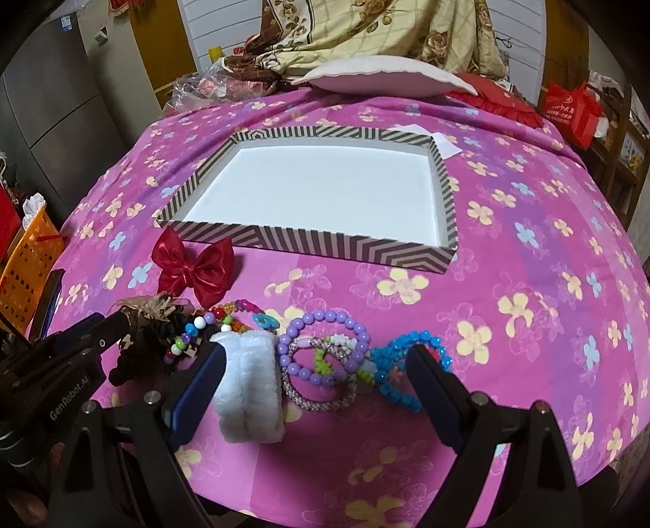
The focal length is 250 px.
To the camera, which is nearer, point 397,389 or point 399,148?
point 397,389

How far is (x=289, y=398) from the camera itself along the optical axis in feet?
0.561

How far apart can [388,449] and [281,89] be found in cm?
105.3

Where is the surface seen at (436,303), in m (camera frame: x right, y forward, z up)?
(0.107, 0.198, -0.023)

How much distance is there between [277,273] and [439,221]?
0.590 feet

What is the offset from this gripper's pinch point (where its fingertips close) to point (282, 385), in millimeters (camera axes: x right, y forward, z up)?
(-25, 44, -44)

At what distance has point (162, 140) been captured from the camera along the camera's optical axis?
541mm

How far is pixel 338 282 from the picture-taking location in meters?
0.223

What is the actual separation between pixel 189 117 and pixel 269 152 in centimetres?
54.7

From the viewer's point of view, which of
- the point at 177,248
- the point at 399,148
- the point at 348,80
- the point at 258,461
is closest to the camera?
the point at 258,461

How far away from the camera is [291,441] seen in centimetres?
15.2

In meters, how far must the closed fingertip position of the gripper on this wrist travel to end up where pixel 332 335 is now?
0.064

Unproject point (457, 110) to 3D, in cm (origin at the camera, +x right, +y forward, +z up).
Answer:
(32.4, 39.7, 37.8)

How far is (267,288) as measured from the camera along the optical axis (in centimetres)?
22.8

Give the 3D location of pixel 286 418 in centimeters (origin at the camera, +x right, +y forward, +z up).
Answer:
(-2.0, 16.3, -10.4)

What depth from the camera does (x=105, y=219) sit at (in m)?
0.347

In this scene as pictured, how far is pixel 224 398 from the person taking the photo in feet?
0.463

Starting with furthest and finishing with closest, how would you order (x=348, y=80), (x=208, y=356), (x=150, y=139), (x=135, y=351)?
(x=150, y=139), (x=348, y=80), (x=135, y=351), (x=208, y=356)

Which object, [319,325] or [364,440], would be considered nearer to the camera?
[364,440]

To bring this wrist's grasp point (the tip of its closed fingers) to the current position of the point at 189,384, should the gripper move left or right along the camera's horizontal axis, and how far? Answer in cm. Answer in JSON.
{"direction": "left", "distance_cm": 4.6}

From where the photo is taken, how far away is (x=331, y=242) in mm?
215

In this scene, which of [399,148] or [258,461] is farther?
[399,148]

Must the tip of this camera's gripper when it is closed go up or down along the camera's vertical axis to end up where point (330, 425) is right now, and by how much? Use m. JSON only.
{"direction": "down", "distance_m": 0.070}

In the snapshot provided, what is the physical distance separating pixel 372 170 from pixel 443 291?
19.4 cm

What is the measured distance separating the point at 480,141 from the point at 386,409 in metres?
0.509

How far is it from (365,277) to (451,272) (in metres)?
0.086

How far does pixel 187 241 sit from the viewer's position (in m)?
0.281
